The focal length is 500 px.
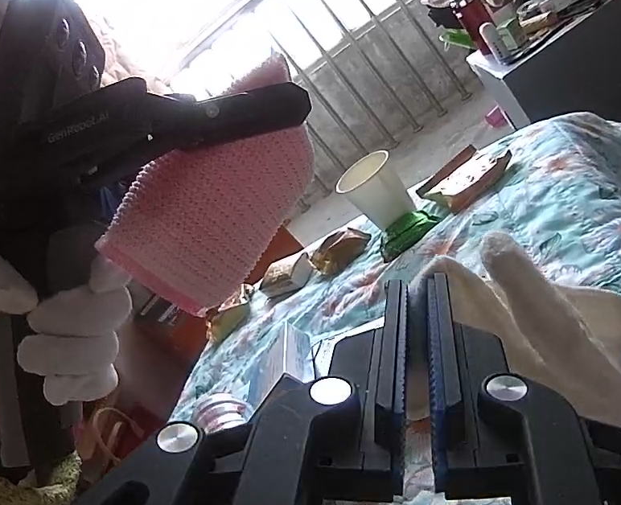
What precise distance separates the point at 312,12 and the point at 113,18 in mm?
1075

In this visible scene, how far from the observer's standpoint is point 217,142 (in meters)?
0.185

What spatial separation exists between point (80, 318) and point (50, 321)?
1.4 cm

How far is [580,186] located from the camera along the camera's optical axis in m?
0.391

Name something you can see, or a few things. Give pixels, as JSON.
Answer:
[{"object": "can", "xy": [219, 416]}, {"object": "white cloth glove", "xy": [547, 326]}]

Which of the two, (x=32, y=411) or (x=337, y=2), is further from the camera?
(x=337, y=2)

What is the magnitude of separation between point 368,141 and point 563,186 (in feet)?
7.208

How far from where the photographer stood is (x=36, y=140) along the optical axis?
0.161m

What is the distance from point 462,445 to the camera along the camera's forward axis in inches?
2.94

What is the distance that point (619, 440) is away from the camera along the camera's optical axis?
0.067m

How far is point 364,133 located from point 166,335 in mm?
1677

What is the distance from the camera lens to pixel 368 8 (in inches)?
86.07

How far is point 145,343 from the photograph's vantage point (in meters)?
1.638

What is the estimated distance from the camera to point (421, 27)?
2208mm

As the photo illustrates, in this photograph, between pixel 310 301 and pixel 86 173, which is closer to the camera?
pixel 86 173

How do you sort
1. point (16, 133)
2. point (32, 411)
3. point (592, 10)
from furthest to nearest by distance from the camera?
1. point (592, 10)
2. point (32, 411)
3. point (16, 133)

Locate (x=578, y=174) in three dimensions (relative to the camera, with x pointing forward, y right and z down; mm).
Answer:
(411, 250, -68)

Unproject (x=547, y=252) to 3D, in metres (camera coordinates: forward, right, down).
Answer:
(0.364, 0.188, 0.004)
